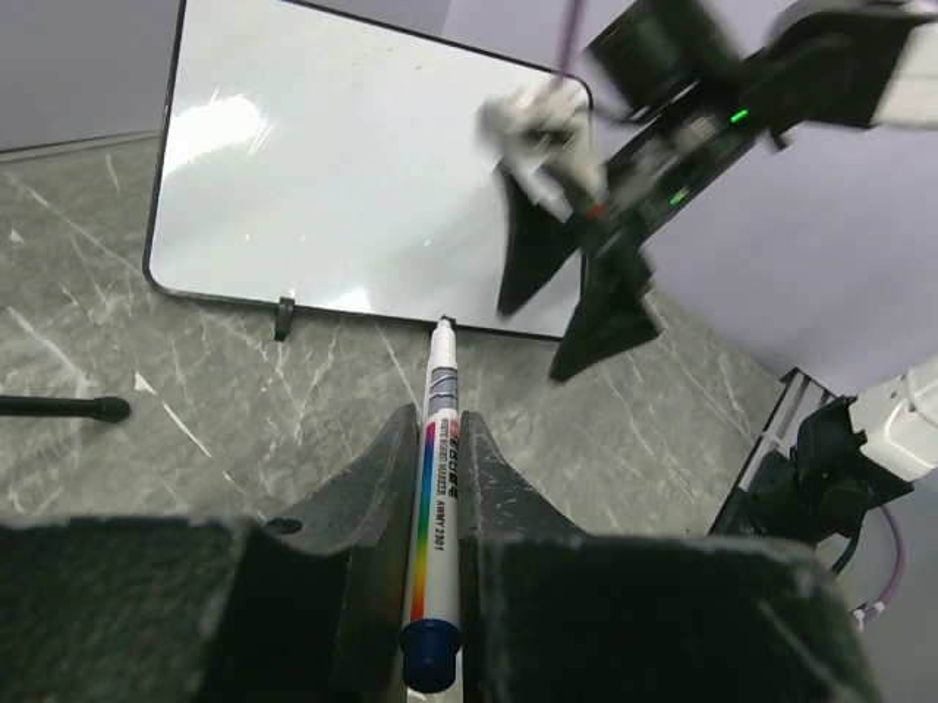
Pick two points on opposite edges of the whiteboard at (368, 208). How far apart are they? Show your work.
Actual size ≈ 28.6 cm
Endpoints: (357, 312), (389, 28)
Size in the image = √((389 - 357)² + (312 - 28)²) = 286 px
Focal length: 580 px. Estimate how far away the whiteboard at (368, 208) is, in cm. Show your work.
Distance = focal length · actual size / size in the image = 580 · 28.6 / 286 = 58.0 cm
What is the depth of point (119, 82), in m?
0.61
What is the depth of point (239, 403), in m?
0.46
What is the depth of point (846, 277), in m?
0.69
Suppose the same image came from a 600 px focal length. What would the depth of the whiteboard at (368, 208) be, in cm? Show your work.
Distance = focal length · actual size / size in the image = 600 · 28.6 / 286 = 60.0 cm
